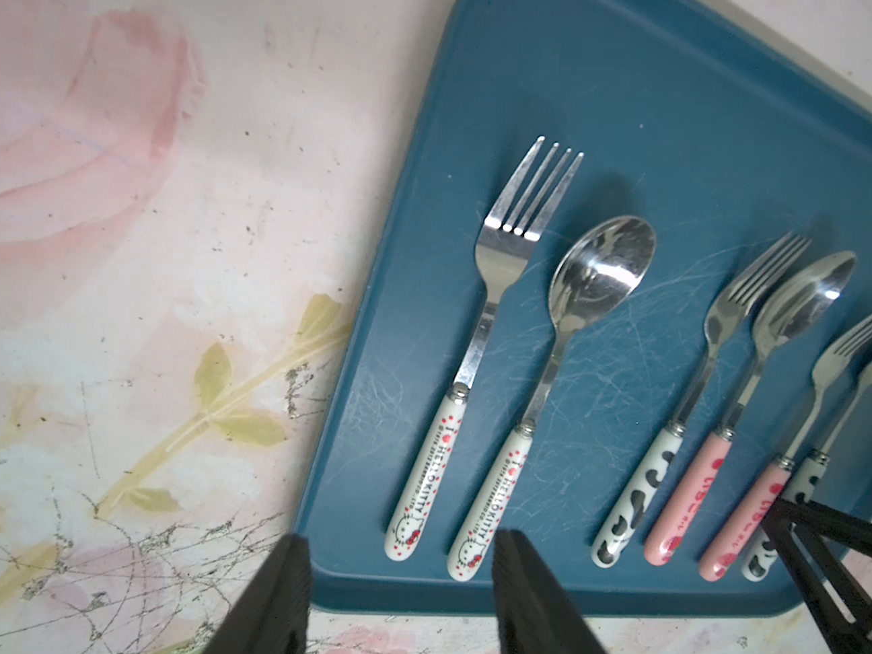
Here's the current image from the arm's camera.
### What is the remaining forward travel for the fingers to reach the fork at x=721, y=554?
12.1cm.

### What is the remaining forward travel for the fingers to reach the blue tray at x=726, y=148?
12.9cm.

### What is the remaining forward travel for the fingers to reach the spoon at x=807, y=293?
12.6cm.

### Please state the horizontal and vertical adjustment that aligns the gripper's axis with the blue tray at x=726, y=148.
Move the gripper 13.2cm right and 5.8cm up.

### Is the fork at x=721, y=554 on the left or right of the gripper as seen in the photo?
My answer: right.

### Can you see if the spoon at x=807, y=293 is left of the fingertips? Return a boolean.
false

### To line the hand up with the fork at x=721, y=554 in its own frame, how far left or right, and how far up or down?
Move the gripper 19.6cm right and 16.7cm down.

